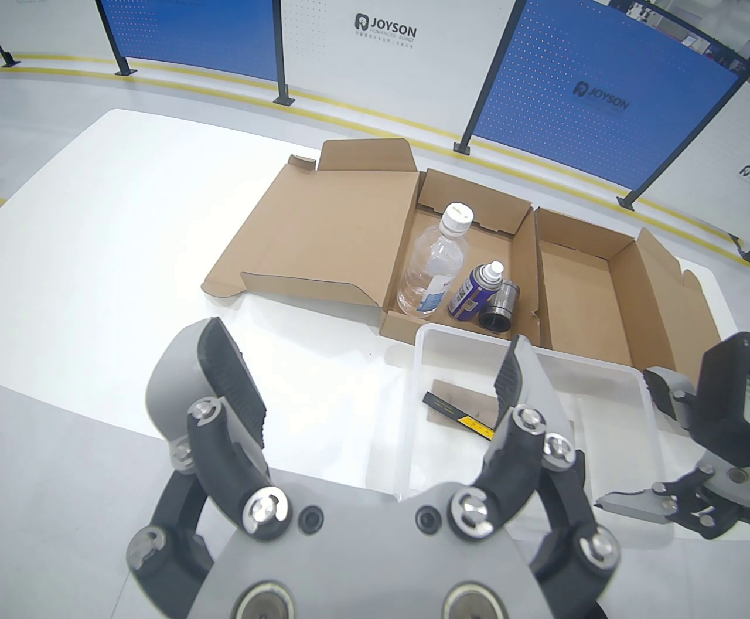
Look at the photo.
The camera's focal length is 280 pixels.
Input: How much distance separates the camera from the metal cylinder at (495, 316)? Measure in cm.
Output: 41.1
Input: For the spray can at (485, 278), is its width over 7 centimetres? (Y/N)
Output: N
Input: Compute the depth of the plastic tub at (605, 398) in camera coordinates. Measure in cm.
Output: 38.0
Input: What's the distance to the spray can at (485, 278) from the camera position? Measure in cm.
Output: 36.3
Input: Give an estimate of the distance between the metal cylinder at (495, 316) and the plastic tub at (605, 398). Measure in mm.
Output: 190
